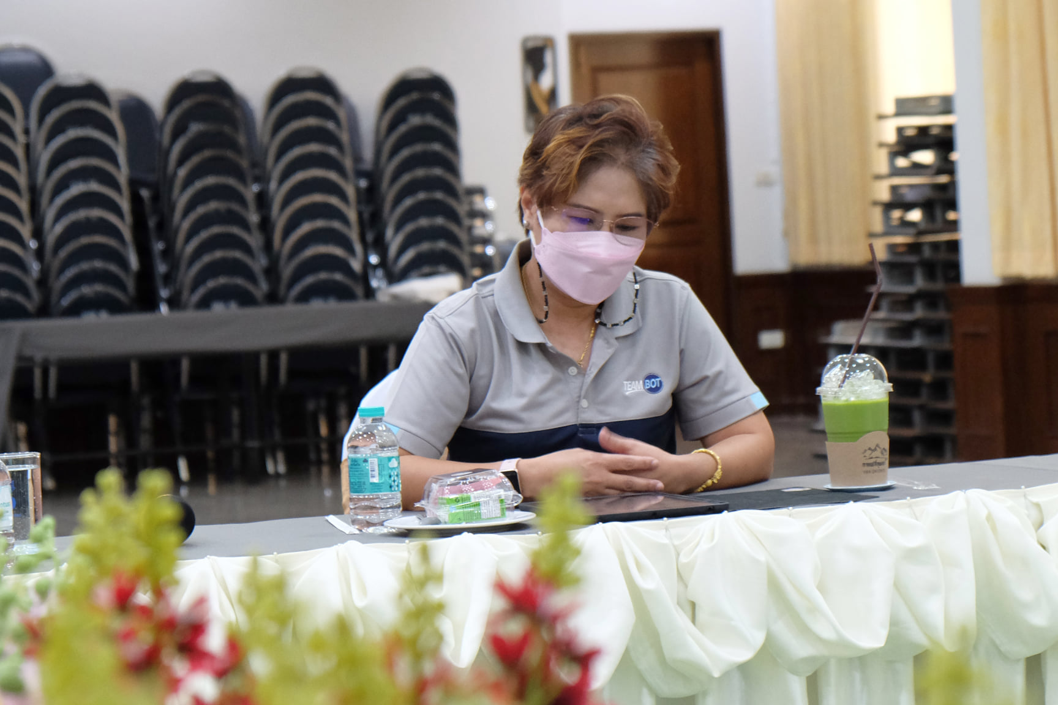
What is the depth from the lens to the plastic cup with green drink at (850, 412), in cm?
393.2
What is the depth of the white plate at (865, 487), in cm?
392.3
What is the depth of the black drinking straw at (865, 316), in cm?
392.3
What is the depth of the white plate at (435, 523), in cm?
372.1
